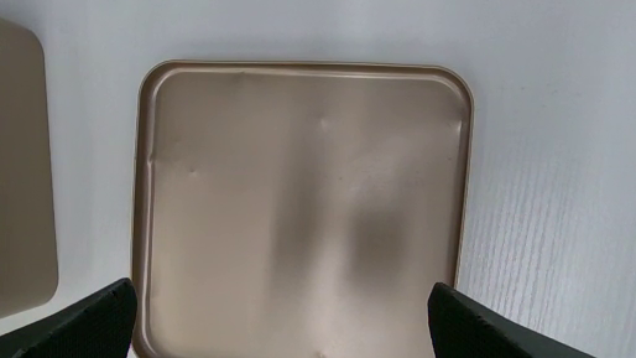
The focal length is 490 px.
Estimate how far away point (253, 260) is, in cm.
28.4
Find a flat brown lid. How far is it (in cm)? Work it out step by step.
Pixel: (303, 228)
Edges: (134, 219), (459, 242)
Span in the image = sqrt((459 - 134)^2 + (242 - 219)^2) = 326 px
Physical span ≈ 19.0 cm
Depth = focal length * physical span / span in the image = 490 * 19.0 / 326 = 28.6 cm
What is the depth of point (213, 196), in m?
0.286
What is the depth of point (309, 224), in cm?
27.4
